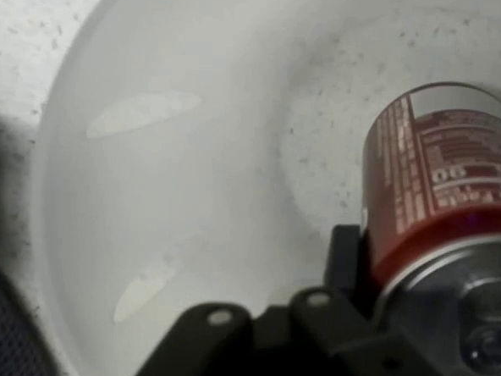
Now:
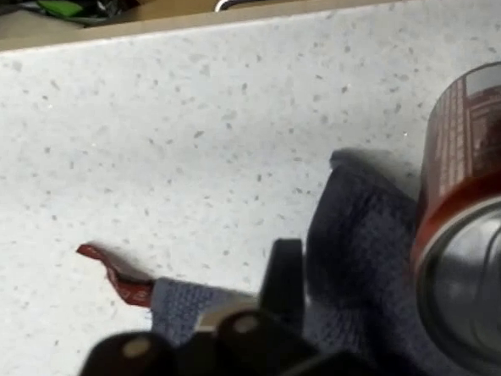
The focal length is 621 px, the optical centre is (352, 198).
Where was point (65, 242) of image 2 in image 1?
out of view
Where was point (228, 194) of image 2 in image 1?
out of view
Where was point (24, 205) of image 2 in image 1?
out of view
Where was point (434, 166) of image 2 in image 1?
moved
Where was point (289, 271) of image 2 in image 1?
on the gripper
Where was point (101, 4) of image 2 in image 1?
out of view
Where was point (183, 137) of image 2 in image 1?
out of view
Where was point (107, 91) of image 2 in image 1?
out of view
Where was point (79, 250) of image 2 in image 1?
out of view
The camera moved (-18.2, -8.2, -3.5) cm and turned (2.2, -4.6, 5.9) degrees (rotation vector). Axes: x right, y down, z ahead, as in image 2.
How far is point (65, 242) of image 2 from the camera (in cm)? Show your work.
Match in image 1: out of view, so can't triangulate
Estimated depth: about 26.6 cm
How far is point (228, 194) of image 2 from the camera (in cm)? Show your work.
Match in image 1: out of view, so can't triangulate
Estimated depth: about 25.0 cm
